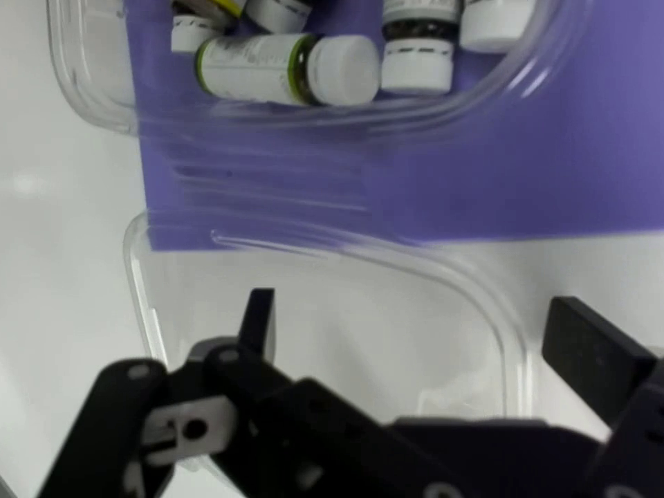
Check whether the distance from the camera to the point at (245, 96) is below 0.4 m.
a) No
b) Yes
b
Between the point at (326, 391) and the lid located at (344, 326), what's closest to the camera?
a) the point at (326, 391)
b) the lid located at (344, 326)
a
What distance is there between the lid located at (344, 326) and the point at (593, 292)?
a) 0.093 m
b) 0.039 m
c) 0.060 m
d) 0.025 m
a
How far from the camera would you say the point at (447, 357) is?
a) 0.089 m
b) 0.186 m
b
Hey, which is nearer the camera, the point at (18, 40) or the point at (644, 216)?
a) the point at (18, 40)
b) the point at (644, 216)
b
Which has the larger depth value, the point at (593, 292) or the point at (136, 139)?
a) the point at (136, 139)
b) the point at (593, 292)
a
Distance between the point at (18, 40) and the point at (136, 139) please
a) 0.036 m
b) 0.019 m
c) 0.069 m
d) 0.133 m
d
